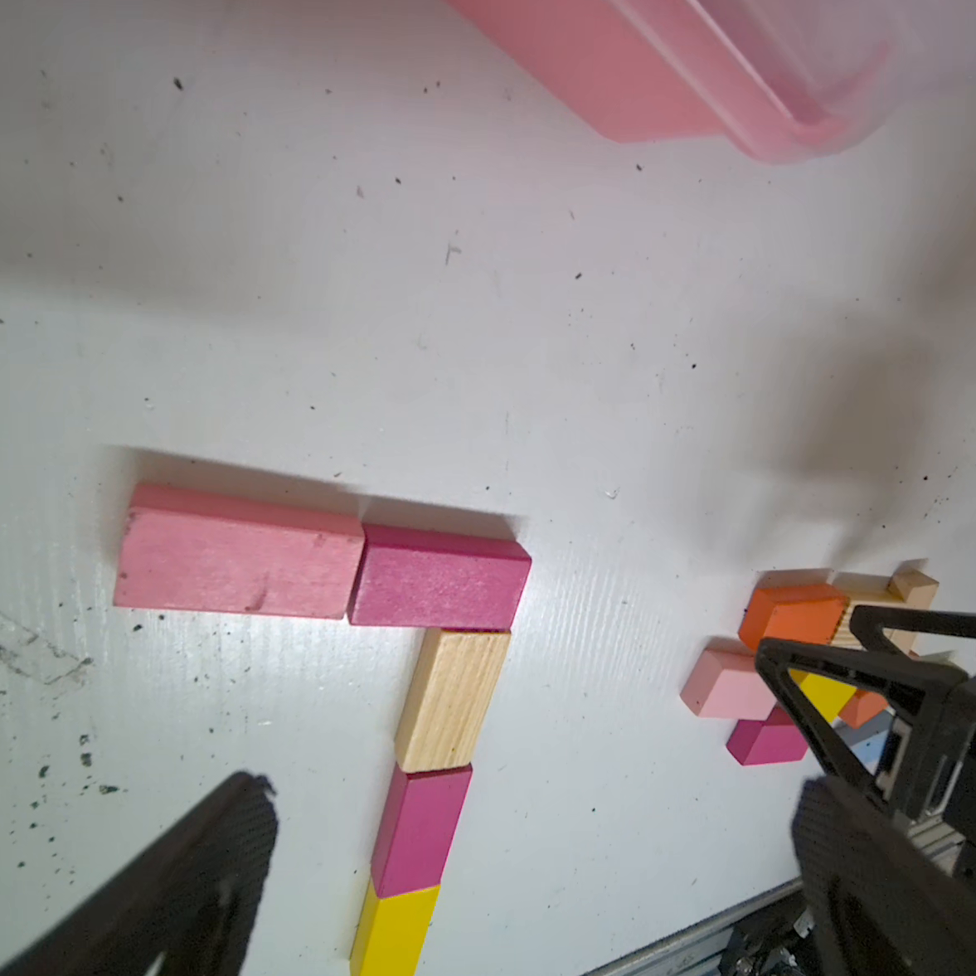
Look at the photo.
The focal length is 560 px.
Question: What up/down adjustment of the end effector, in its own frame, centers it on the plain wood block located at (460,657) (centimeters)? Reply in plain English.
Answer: The gripper's vertical error to the plain wood block located at (460,657), expressed in its own frame, is 5.7 cm down.

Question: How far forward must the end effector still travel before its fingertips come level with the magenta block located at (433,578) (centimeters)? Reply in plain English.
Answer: The approach-axis offset between the TCP and the magenta block located at (433,578) is 9.2 cm.

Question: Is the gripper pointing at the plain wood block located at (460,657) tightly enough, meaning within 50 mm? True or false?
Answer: False.

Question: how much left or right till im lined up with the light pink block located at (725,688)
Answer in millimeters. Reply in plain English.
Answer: Compared with the fingertips, the light pink block located at (725,688) sits off to the side by 98 mm to the right.

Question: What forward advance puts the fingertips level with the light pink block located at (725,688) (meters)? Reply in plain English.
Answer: The along-axis distance from the fingertips to the light pink block located at (725,688) works out to 0.152 m.

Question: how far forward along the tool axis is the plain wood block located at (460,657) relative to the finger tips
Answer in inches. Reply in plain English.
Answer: Counting only the direction the gripper points, the plain wood block located at (460,657) is ahead of the jaw tips by 3.7 in.

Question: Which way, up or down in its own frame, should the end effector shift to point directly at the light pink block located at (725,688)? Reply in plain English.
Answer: In gripper coordinates, pointing straight at the light pink block located at (725,688) requires the gripper to move down.

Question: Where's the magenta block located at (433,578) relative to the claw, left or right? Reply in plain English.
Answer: Relative to my fingers, the magenta block located at (433,578) is on my left.

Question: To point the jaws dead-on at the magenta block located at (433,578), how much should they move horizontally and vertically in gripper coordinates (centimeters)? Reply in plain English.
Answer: In the gripper's frame, pointing the fingers straight at the magenta block located at (433,578) calls for a shift of 3.5 cm to the left and 2.1 cm down.

